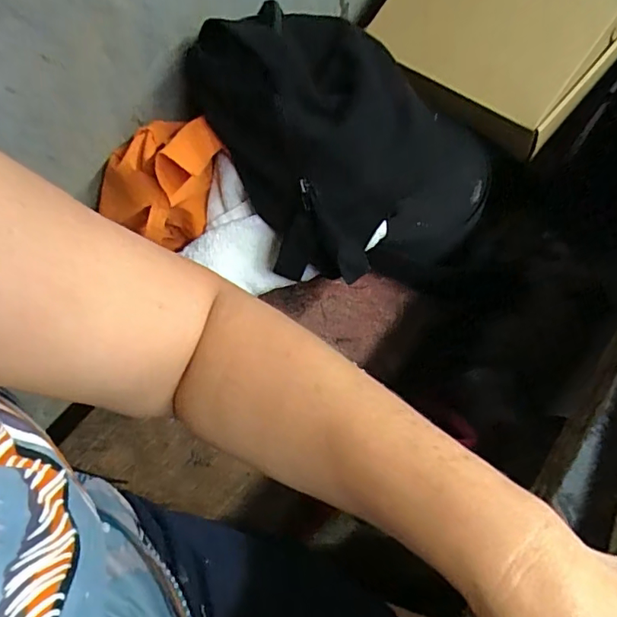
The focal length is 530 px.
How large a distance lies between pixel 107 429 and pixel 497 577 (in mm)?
466

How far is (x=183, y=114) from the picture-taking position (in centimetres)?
55.5

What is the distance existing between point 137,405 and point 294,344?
8.9 centimetres

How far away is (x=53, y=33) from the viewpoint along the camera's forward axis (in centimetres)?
43.6

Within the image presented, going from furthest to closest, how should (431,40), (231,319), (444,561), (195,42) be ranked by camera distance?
(431,40) > (195,42) > (231,319) > (444,561)

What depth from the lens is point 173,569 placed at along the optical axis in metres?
0.390

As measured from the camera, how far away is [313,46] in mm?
521

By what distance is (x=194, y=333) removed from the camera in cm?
27.2

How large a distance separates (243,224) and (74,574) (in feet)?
1.225

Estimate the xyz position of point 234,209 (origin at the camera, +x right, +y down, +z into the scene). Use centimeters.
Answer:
(-7.6, -10.2, 54.5)

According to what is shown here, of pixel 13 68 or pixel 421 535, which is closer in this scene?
pixel 421 535

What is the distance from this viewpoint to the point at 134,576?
0.331 metres

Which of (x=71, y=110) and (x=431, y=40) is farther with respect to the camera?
(x=431, y=40)

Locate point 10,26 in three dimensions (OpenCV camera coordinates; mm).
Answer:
(-231, -219, 414)

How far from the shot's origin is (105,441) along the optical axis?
0.557m

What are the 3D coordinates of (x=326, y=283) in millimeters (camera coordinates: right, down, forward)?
(21, -28, 596)

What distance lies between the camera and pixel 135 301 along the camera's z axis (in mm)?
238

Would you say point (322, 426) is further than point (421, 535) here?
Yes

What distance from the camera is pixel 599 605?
18.0 cm

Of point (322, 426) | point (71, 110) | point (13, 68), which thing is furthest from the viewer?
point (71, 110)

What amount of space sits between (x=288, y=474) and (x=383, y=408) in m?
0.060

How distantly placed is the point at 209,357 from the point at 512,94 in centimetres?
73.6

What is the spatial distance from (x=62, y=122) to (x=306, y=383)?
1.295 feet
